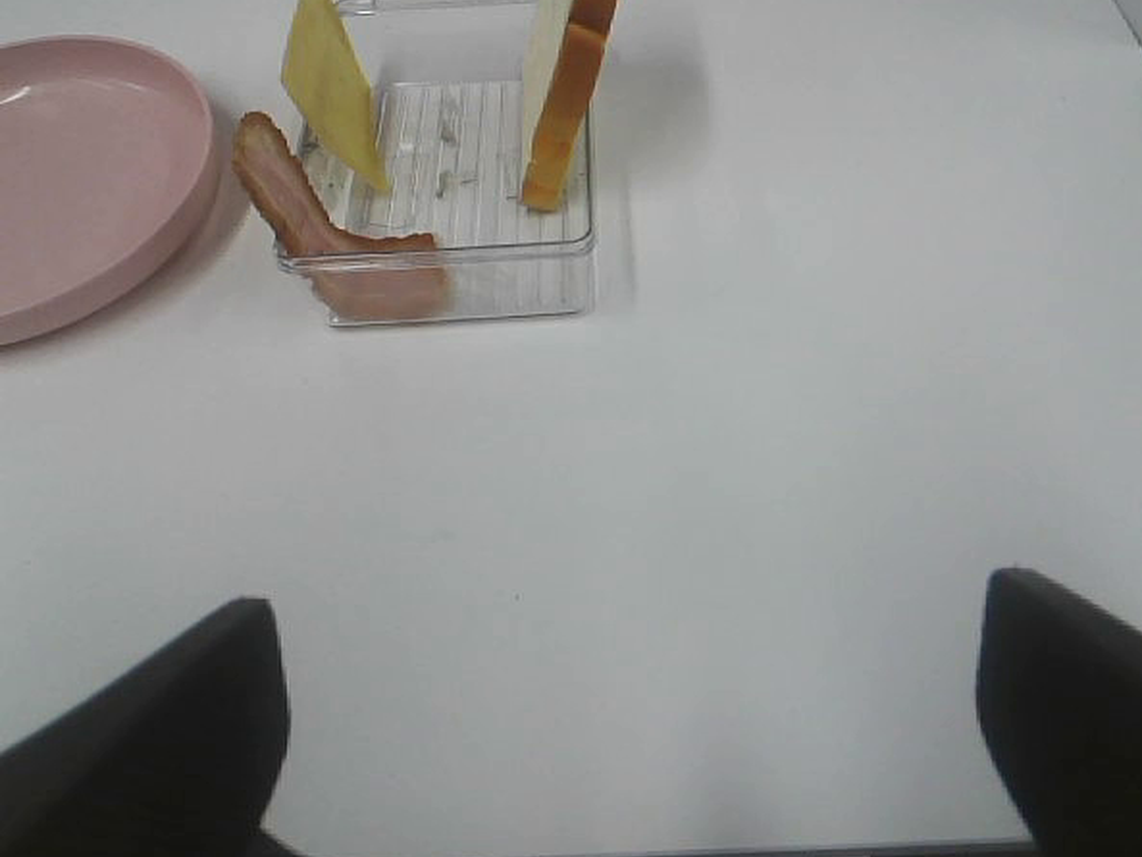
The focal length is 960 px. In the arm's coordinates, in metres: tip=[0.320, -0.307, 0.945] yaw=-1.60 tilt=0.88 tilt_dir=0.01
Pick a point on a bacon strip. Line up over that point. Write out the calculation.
Bacon strip: pixel (272, 174)
Going straight down, the gripper lands at: (630, 831)
Error right in the picture ~ -0.142 m
Error up in the picture ~ 0.241 m
Picture right, in the arm's axes = (cos(yaw), sin(yaw)) = (cos(-1.60), sin(-1.60)) = (-0.029, -1.000)
Picture up, in the arm's axes = (-sin(yaw), cos(yaw)) = (1.000, -0.029)
Move = error right * picture right + error up * picture up = -0.142 * (-0.029, -1.000) + 0.241 * (1.000, -0.029) = (0.245, 0.135) m
Target = tip + move = (0.320, -0.307) + (0.245, 0.135) = (0.565, -0.172) m
Distance to move = sqrt(0.245**2 + 0.135**2) = 0.280 m
Lined up already (within 0.02 m)? 0.280 >= 0.02, so no
